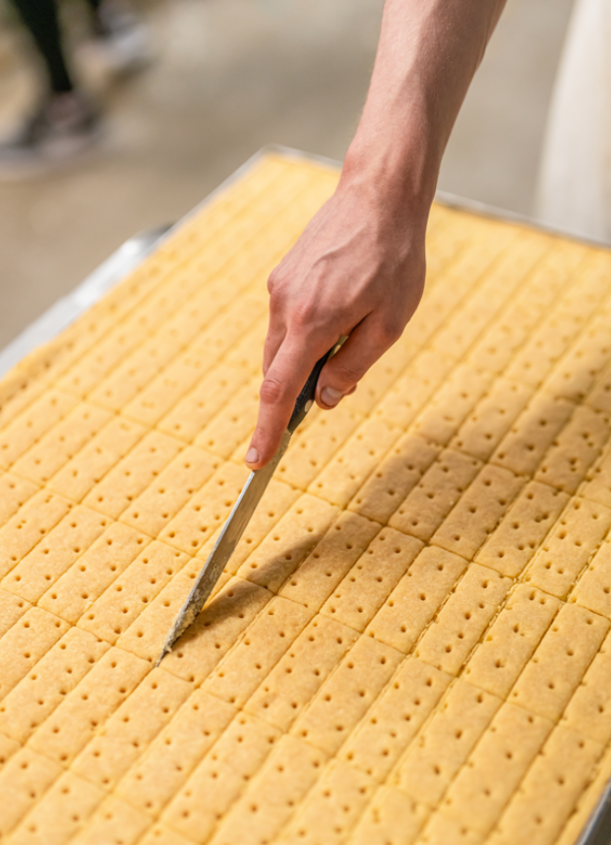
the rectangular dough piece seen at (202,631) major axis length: 7.6 cm
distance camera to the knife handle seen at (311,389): 63.7 cm
